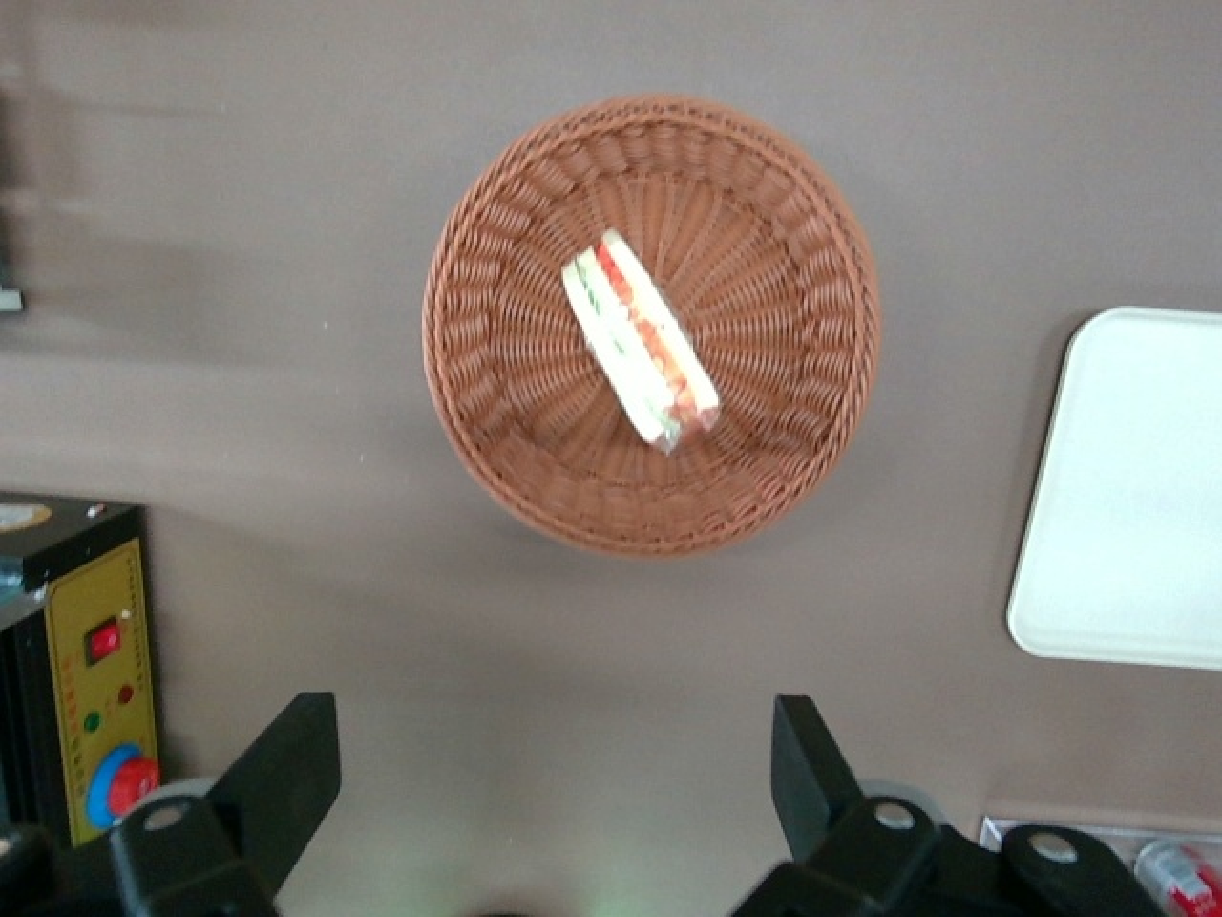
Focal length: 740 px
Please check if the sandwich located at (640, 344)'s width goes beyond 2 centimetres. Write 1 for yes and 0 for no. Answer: 1
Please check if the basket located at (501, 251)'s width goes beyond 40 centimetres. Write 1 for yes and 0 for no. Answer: 0
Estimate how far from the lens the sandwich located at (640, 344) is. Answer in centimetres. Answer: 44.0 centimetres
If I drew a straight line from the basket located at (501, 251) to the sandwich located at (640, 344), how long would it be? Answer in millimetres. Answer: 130 millimetres
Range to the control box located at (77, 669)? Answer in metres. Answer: 0.499 metres
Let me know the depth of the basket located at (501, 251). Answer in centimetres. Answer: 49.7 centimetres
